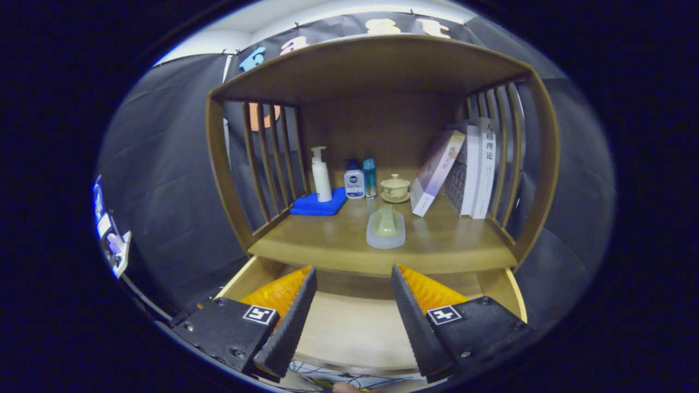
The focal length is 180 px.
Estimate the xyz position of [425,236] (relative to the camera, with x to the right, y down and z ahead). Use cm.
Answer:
(13.9, 7.2, 32.5)

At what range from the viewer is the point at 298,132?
19.84 inches

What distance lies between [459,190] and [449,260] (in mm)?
216

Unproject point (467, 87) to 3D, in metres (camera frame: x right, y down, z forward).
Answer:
(0.263, -0.311, 0.263)

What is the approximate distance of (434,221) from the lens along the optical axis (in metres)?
0.371

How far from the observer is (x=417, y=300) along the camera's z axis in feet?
0.291

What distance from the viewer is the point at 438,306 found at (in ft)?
0.254

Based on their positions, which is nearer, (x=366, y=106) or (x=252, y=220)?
(x=366, y=106)

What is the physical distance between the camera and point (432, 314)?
0.066 meters

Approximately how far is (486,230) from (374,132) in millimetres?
414

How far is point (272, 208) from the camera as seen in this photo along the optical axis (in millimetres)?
443

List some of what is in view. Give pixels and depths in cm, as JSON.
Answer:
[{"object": "drawer", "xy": [355, 327], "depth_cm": 25.1}, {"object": "blue cloth", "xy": [319, 206], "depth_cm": 46.8}, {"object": "small white bottle", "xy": [354, 183], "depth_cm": 52.4}, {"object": "white pump bottle", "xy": [321, 176], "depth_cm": 49.4}, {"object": "pale soap dish", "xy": [386, 228], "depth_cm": 30.5}, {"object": "lidded cup", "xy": [395, 188], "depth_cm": 45.9}]

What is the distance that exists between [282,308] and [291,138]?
1.884ft

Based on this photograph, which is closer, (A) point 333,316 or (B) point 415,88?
(A) point 333,316

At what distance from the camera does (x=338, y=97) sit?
1.396 ft

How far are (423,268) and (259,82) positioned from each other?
1.495 feet

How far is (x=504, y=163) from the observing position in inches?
9.92
